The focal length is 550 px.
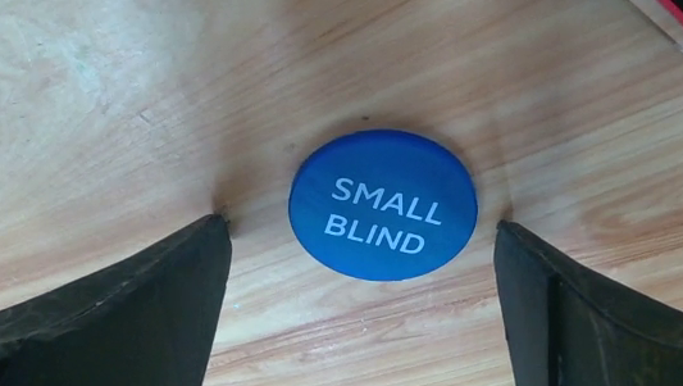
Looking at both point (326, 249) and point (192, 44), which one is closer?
point (192, 44)

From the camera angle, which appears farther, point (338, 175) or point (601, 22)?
point (338, 175)

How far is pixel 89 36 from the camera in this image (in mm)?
121

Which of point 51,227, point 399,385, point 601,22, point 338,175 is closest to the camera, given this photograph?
point 601,22

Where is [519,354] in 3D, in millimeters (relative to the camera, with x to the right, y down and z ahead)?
(39, 35, 119)

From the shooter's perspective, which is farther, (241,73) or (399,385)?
(399,385)

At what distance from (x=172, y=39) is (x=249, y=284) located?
0.078 metres

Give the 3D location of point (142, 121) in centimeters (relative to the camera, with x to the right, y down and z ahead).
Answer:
(-4.7, -1.7, 13.4)

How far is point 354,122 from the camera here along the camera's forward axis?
13.0 centimetres

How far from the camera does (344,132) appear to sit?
0.132m

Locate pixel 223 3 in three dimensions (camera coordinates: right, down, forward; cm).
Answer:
(-2.4, -3.9, 11.4)

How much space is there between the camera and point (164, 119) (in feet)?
0.438

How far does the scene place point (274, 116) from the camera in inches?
5.14

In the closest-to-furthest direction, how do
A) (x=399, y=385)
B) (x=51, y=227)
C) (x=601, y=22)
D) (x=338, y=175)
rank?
(x=601, y=22)
(x=338, y=175)
(x=51, y=227)
(x=399, y=385)

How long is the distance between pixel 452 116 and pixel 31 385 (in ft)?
0.309

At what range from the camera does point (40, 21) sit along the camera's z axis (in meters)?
0.120

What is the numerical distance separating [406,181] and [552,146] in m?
0.036

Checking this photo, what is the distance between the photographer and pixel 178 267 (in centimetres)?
11.7

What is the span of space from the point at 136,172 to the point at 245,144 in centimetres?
3.1

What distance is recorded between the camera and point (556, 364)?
9.2 centimetres

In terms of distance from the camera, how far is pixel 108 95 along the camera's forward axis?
130 mm
